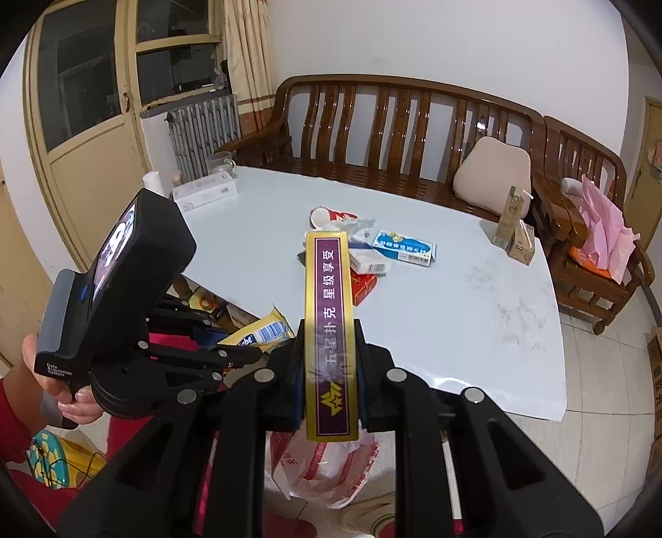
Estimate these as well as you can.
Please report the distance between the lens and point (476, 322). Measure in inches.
Roughly 13.3 in.
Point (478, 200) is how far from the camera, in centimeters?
Roughly 106.1 cm.
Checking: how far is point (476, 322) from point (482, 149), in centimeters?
Roughly 110.2 cm.
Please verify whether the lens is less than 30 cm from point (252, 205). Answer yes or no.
No.
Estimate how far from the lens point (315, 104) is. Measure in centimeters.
Roughly 142.0 cm.
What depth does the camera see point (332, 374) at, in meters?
Roughly 0.084 m.
